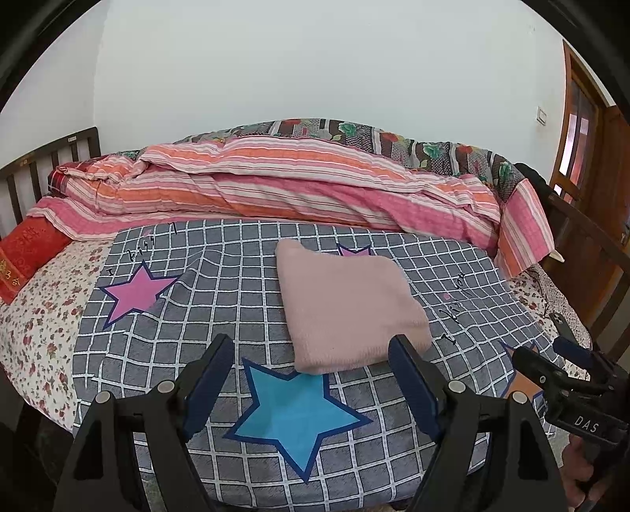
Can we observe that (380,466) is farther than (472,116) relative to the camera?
No

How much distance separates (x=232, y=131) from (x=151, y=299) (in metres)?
0.550

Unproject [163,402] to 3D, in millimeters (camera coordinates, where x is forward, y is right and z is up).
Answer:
(64, -51, -44)

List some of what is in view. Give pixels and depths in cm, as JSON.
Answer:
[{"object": "pink folded garment", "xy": [347, 307], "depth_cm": 33.7}, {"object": "checked blanket", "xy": [236, 299], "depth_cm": 39.1}]

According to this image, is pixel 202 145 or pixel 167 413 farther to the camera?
pixel 202 145

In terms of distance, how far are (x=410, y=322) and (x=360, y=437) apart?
168mm

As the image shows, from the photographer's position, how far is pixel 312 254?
0.464 meters

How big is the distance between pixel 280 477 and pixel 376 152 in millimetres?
754

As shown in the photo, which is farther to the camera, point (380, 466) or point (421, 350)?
point (421, 350)

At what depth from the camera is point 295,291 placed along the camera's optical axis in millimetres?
362

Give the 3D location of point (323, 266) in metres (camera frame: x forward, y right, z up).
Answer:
(0.429, 0.021, 0.014)

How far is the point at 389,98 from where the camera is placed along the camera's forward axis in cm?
60.1

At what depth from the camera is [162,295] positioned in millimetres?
337

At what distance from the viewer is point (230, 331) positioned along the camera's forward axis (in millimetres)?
332

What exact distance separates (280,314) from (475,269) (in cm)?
50.2

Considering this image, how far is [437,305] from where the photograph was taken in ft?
1.393

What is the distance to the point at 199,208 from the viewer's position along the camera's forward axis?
0.566m

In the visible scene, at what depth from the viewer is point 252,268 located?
47.2 cm
